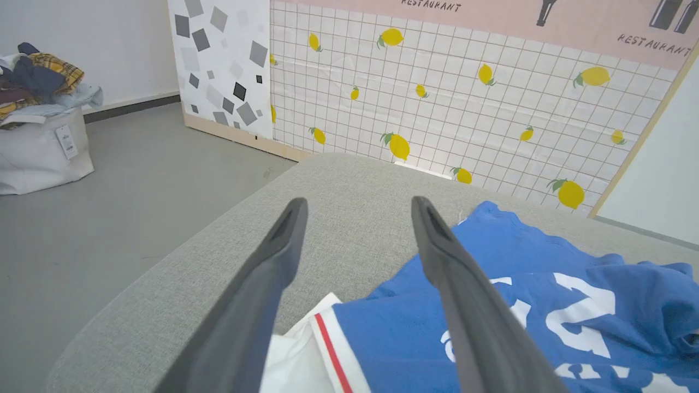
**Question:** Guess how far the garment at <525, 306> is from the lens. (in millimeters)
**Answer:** 242 mm

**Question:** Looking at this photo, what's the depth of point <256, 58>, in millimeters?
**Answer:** 1046 mm

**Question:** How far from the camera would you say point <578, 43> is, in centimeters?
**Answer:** 68.7 cm

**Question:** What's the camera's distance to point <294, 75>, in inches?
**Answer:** 40.2 in

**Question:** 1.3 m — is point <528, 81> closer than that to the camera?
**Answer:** yes

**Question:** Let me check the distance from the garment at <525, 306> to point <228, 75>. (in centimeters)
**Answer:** 126.4 cm

